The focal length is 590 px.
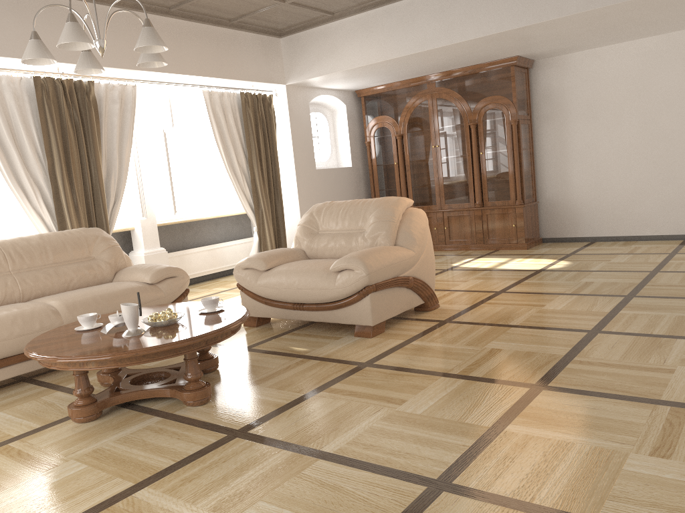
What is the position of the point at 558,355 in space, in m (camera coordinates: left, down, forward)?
(-1.18, 0.54, 3.23)

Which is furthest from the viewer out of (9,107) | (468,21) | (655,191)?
(655,191)

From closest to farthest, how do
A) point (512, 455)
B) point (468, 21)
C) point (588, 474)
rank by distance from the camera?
point (588, 474) < point (512, 455) < point (468, 21)

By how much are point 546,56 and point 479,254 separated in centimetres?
255

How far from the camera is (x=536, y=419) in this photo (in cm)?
245

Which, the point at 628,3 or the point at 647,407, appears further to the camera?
the point at 628,3

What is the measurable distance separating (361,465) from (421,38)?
500cm

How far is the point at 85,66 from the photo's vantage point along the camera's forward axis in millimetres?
3250

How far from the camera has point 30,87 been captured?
198 inches

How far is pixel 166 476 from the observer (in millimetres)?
2286

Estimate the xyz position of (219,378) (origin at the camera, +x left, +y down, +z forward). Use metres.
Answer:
(0.71, 0.71, 3.44)

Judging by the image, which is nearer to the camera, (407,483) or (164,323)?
(407,483)

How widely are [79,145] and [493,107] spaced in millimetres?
4694

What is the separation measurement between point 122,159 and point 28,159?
892 millimetres

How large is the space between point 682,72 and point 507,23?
237cm

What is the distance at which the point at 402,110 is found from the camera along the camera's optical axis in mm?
8018

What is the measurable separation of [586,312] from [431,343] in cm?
118

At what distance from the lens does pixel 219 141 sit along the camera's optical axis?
6670mm

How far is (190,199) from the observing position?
7.41 m

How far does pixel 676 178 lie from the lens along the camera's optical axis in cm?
670

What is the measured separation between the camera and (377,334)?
401 centimetres

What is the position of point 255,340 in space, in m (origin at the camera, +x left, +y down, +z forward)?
(0.62, 0.60, 4.22)

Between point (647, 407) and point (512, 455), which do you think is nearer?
point (512, 455)
